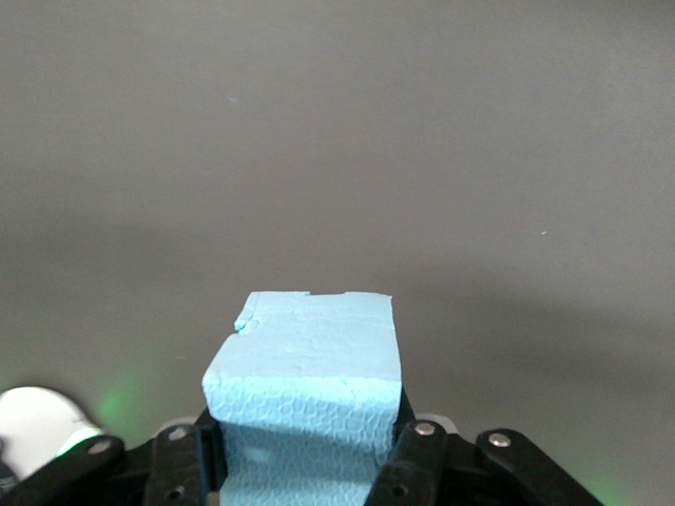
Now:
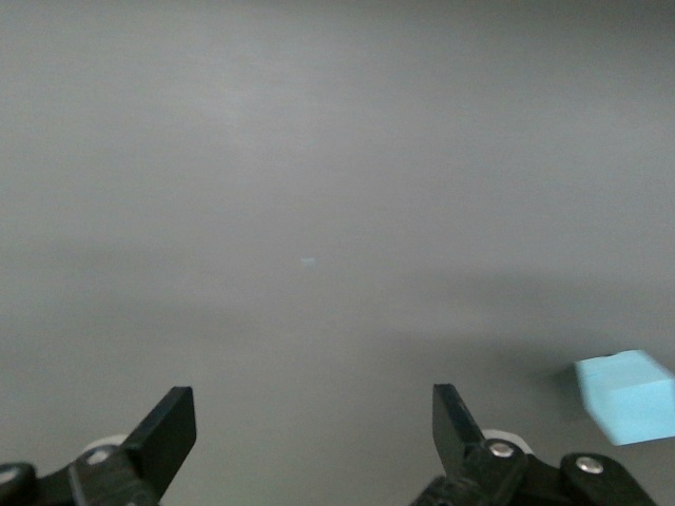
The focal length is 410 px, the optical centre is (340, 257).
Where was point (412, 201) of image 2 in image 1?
[332, 55]
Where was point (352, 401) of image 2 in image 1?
[257, 242]
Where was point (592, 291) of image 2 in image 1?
[475, 165]
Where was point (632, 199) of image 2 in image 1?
[521, 85]
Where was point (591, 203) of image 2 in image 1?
[487, 83]
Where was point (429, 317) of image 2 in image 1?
[334, 171]
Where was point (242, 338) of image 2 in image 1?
[159, 170]
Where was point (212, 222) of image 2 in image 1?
[138, 47]
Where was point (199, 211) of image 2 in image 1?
[126, 32]
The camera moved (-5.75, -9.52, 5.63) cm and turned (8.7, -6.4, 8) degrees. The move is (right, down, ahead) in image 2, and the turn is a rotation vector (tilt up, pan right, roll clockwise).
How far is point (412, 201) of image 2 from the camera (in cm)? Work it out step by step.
In image 1: (332, 55)
Lens distortion: small
Corrected for the turn = (332, 55) rotated by (-8.7, 6.4, -8) degrees = (355, 127)
Disparity in y = 127 - 201 = -74 px
Pixels from centre = 127 - 257 = -130 px
Depth = (focal length · move down - pixels from centre · move ahead) / disparity = (410 · (-9.52) - (-130) · 5.63) / (-74) = (-3903.2 - (-731.9)) / (-74) = -3171.3 / (-74) = 42.9 cm
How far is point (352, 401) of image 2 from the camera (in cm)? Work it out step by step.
In image 1: (257, 242)
Lens distortion: small
Corrected for the turn = (257, 242) rotated by (-8.7, 6.4, -8) degrees = (306, 313)
Disparity in y = 313 - 401 = -88 px
Pixels from centre = 313 - 257 = 56 px
Depth = (focal length · move down - pixels from centre · move ahead) / disparity = (410 · (-9.52) - 56 · 5.63) / (-88) = (-3903.2 - 315.28) / (-88) = -4218.48 / (-88) = 47.9 cm
